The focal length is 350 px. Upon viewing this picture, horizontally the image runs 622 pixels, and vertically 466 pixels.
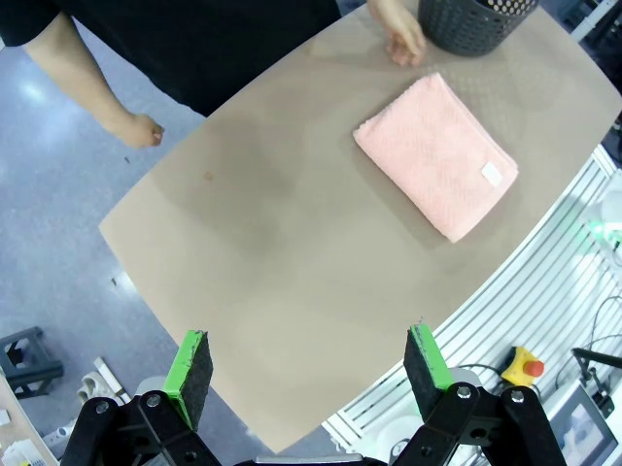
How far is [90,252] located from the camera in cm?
159.3

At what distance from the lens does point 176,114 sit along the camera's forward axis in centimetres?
162.4

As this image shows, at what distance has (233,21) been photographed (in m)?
0.527

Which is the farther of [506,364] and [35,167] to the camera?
[35,167]

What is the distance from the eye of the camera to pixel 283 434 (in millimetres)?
604

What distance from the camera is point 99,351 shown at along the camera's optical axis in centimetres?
154.9

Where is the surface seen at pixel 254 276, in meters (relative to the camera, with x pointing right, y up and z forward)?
(-0.101, -0.067, 0.636)

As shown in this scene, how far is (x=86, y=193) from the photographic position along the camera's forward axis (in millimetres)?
1621

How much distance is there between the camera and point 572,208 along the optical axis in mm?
743

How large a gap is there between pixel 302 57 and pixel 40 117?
203.3 centimetres

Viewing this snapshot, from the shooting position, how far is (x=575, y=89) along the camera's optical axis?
0.625 meters

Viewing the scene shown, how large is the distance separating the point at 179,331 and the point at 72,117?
5.889ft

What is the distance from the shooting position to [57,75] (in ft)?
1.532

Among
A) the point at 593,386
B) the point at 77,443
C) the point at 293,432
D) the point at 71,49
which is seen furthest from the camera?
the point at 593,386

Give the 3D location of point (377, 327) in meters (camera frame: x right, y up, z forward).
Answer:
(0.122, -0.159, 0.612)

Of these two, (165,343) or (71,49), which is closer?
(71,49)

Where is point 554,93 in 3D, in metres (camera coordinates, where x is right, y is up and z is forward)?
(0.568, 0.338, 0.628)

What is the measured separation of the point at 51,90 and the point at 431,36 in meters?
2.284

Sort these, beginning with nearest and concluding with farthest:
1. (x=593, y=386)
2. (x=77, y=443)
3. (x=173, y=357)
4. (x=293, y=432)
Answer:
(x=77, y=443) → (x=293, y=432) → (x=593, y=386) → (x=173, y=357)

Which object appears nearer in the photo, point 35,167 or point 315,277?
point 315,277

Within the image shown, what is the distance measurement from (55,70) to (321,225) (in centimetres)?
57.5

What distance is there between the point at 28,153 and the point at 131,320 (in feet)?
4.276

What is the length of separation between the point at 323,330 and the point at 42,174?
1.997 metres
